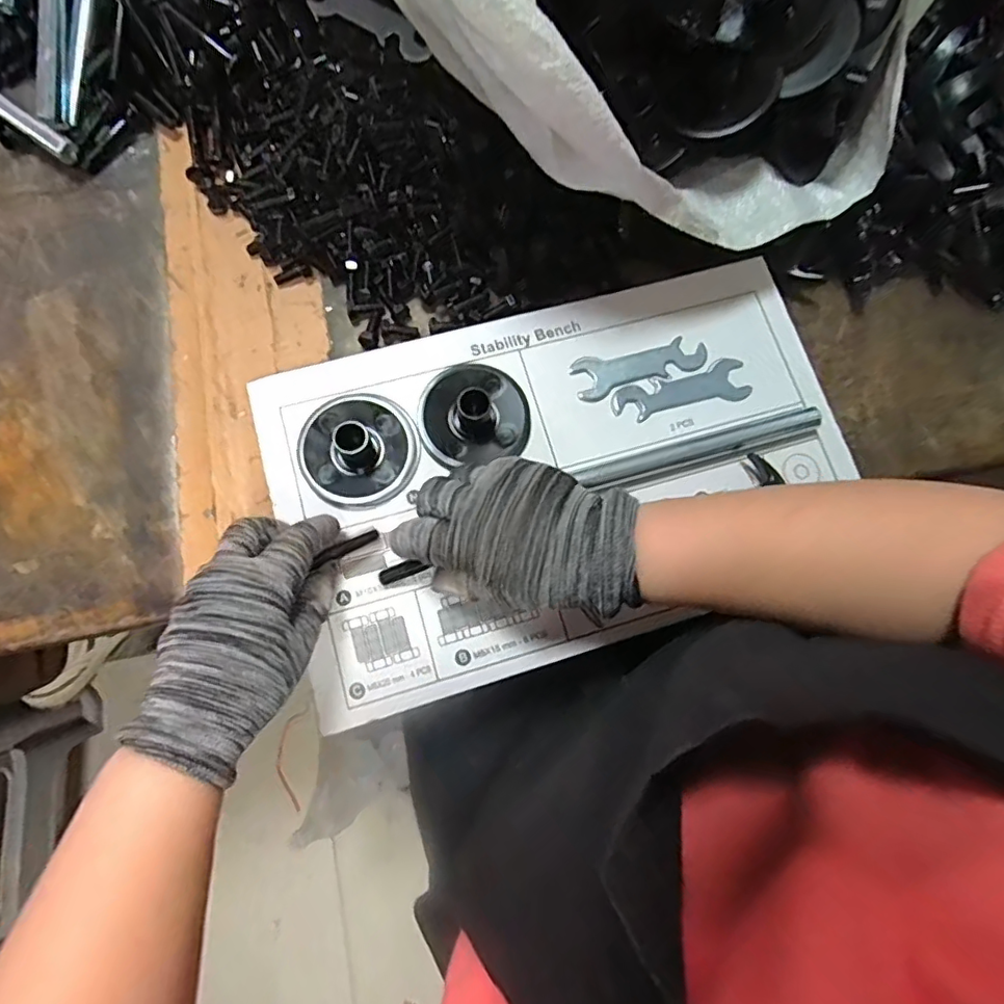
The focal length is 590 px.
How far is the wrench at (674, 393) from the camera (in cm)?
39.4
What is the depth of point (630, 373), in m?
0.393
